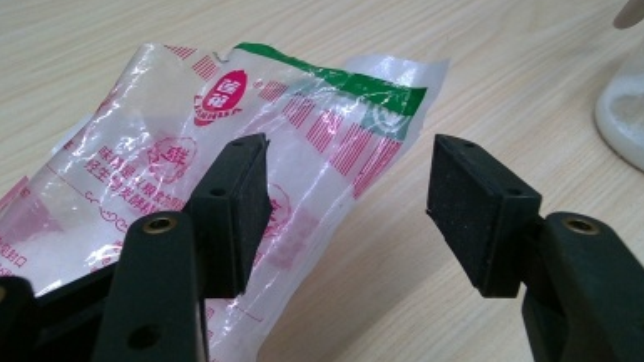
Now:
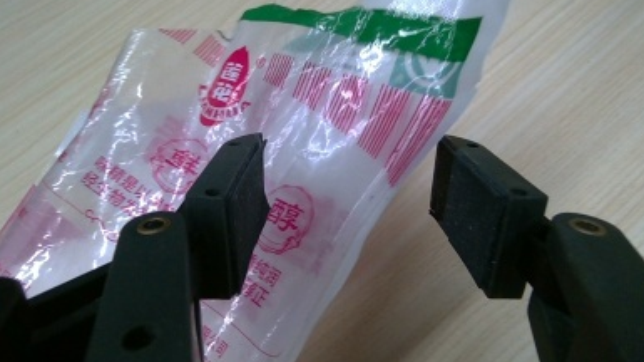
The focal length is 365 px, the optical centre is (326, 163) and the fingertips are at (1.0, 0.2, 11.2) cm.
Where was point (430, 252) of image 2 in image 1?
[379, 259]
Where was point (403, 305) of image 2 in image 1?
[351, 305]
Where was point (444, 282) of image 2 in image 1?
[385, 287]
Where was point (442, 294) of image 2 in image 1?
[383, 296]
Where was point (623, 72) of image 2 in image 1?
[519, 143]
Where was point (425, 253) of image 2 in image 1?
[375, 260]
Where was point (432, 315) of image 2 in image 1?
[375, 312]
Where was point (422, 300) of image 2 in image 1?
[367, 301]
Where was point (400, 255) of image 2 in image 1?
[355, 261]
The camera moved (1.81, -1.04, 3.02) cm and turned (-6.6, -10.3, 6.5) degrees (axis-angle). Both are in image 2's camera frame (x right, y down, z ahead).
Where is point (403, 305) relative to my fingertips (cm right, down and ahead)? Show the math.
In image 1: (351, 305)
Lens distortion: small
Without the rotation = (351, 305) rotated by (6.6, 10.3, -6.5) degrees = (430, 255)
Disparity in y = 255 - 305 = -50 px
Pixels from centre = 255 - 163 = 92 px
Depth = (focal length · move down - pixels from centre · move ahead) / disparity = (365 · (-1.04) - 92 · 3.02) / (-50) = (-379.6 - 277.84) / (-50) = -657.44 / (-50) = 13.1 cm
Right of the camera = (x - centre x) · depth / focal length = (403 - 326) · 13.1 / 365 = 2.8 cm
Down from the camera = (y - centre y) · depth / focal length = (305 - 163) · 13.1 / 365 = 5.1 cm
From the fingertips = (right, down, depth) - fingertips = (2.8, 5.1, 13.1) - (1.0, 0.2, 11.2) = (1.8, 4.9, 1.9) cm
Between the fingers? no
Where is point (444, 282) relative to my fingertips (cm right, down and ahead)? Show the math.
In image 1: (385, 287)
Lens distortion: small
Without the rotation = (385, 287) rotated by (6.6, 10.3, -6.5) degrees = (464, 235)
Disparity in y = 235 - 282 = -47 px
Pixels from centre = 235 - 163 = 72 px
Depth = (focal length · move down - pixels from centre · move ahead) / disparity = (365 · (-1.04) - 72 · 3.02) / (-47) = (-379.6 - 217.44) / (-47) = -597.04 / (-47) = 12.7 cm
Right of the camera = (x - centre x) · depth / focal length = (444 - 326) · 12.7 / 365 = 4.1 cm
Down from the camera = (y - centre y) · depth / focal length = (282 - 163) · 12.7 / 365 = 4.1 cm
From the fingertips = (right, down, depth) - fingertips = (4.1, 4.1, 12.7) - (1.0, 0.2, 11.2) = (3.1, 3.9, 1.5) cm
Between the fingers? no
